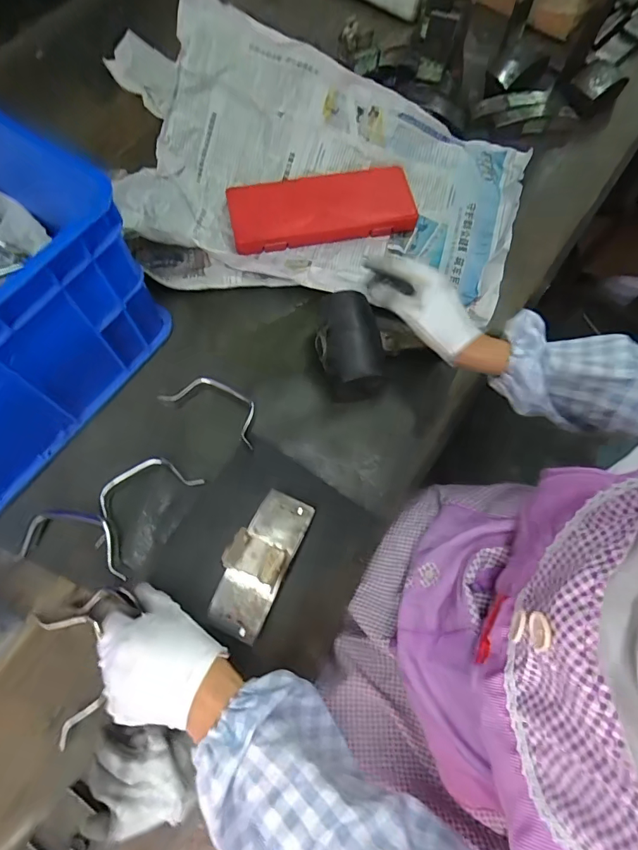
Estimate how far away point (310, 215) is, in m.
0.604
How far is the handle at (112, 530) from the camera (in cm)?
47.3
